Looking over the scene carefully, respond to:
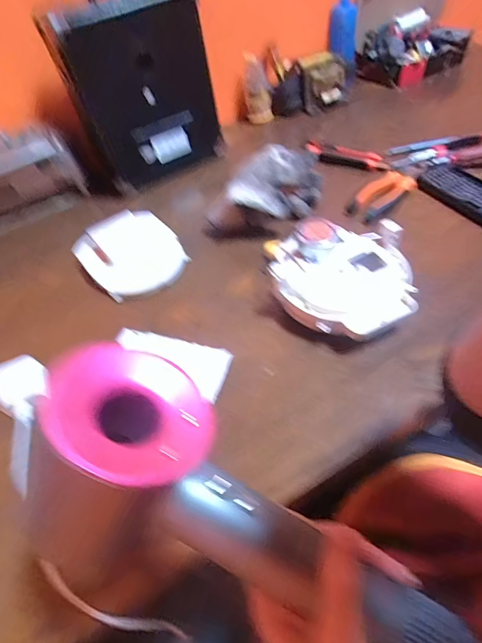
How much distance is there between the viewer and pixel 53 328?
1.579 feet

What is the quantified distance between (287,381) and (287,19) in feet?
3.963

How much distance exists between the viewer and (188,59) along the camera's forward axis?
57.3 cm

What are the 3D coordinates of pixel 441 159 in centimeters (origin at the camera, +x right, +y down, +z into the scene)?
(29.9, -24.1, 54.6)

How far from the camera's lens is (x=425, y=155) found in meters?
0.563

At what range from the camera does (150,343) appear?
1.400ft

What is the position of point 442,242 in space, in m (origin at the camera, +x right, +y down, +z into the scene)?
(0.254, -0.100, 0.463)

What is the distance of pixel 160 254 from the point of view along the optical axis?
513 millimetres

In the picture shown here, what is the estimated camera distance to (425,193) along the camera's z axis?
50.9cm

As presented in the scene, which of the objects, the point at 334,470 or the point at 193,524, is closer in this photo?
the point at 193,524

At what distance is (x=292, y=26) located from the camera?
1.117 metres

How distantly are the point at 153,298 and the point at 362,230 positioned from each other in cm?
29.5

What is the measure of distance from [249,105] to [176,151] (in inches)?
8.61

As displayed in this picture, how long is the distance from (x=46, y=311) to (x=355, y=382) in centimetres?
39.9

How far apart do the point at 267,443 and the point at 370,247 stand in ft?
0.815

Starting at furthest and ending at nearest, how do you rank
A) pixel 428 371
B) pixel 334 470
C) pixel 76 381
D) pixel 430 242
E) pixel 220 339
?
pixel 430 242, pixel 220 339, pixel 428 371, pixel 334 470, pixel 76 381

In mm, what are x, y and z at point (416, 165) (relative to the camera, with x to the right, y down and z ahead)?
(265, -236, 553)

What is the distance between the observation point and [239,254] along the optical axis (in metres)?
0.518

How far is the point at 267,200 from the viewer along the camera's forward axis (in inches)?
19.00

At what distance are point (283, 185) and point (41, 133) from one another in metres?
0.396

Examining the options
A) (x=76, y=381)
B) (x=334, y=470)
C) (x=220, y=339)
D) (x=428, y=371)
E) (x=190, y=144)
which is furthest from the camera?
(x=190, y=144)

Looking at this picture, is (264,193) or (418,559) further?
(264,193)

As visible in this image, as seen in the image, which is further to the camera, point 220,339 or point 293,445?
point 220,339
